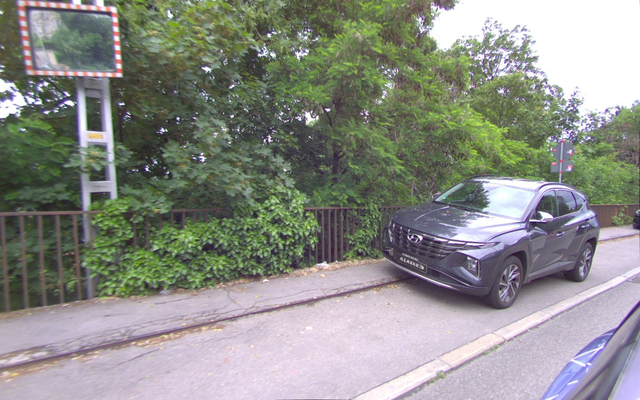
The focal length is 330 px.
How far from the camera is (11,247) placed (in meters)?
3.73

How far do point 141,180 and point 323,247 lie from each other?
4.19 meters

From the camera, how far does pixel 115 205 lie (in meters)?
3.78

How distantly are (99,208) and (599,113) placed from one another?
4183 cm

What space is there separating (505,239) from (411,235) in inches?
45.0

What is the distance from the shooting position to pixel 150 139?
554cm

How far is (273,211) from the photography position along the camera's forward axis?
4766 mm

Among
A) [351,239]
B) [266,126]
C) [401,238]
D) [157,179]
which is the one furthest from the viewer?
[266,126]

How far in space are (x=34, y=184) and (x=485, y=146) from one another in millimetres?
10988

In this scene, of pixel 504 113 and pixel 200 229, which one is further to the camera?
pixel 504 113

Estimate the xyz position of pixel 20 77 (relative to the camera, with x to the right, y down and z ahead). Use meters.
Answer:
(-3.74, -1.45, 4.19)

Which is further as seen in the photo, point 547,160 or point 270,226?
point 547,160

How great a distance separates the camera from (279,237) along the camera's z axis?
4755 millimetres

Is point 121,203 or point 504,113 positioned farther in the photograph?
point 504,113

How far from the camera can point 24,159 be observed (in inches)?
159

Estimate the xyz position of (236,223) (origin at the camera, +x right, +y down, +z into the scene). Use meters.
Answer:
(-1.07, 0.36, 4.44)

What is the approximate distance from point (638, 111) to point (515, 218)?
32.0 metres

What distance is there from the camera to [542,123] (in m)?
15.2

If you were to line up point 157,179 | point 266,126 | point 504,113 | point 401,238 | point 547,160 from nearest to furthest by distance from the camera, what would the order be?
point 157,179, point 401,238, point 266,126, point 547,160, point 504,113

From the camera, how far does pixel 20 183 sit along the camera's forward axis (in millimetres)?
4479

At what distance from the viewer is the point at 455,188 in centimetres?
594

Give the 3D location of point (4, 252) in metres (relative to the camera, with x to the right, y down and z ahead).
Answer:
(-3.56, 0.61, 3.79)

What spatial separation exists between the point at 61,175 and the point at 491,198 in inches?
270
